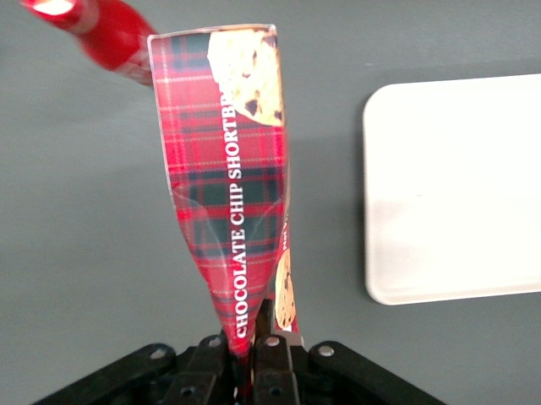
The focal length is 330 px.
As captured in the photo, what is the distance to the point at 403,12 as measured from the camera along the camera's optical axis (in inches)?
14.07

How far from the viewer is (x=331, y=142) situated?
384 mm

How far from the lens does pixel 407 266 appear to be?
0.408 meters

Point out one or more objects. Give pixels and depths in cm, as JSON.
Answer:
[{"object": "box", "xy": [228, 168], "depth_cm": 9.7}]

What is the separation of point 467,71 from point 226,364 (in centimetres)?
41.3

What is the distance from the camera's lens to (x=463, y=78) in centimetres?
37.4

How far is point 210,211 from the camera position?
0.326 feet

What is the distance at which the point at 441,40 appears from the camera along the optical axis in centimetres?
36.5

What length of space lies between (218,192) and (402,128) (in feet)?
1.094

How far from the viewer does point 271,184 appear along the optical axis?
9.9cm

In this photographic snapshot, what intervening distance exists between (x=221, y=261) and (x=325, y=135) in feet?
1.010

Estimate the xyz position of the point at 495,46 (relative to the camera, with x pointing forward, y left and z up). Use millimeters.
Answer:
(369, -252, 181)

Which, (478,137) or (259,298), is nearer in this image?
(259,298)

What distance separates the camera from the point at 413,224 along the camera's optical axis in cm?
39.9

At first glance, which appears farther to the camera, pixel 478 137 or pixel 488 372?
pixel 488 372

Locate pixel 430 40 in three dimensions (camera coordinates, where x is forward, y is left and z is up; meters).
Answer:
(0.364, -0.177, 0.187)

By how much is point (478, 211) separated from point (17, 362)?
2.006 ft

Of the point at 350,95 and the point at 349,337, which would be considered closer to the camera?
the point at 350,95
